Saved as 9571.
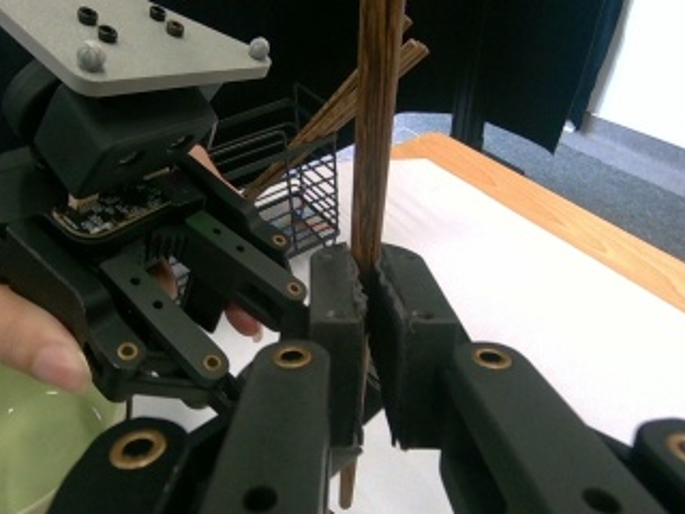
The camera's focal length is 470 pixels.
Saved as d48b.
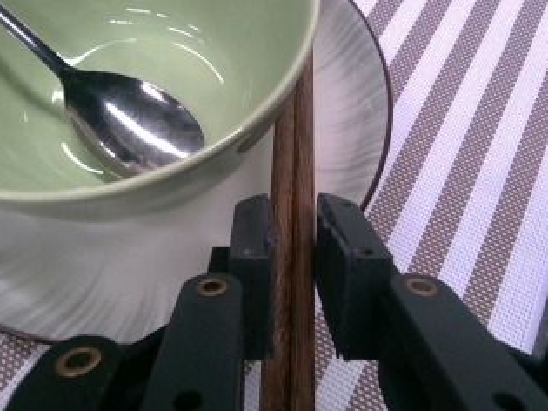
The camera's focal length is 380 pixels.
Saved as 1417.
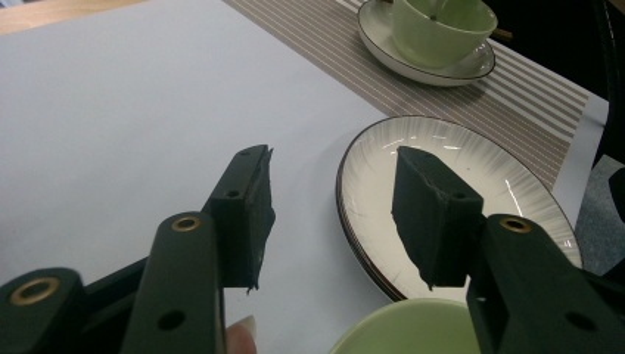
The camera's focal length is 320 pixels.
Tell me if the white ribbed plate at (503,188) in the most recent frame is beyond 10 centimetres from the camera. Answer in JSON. {"value": true}
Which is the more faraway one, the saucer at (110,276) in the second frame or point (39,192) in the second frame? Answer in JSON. {"value": "saucer at (110,276) in the second frame"}
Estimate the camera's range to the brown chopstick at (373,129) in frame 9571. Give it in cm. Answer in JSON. {"value_cm": 8.7}
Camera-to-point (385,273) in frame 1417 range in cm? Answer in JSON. {"value_cm": 20.4}
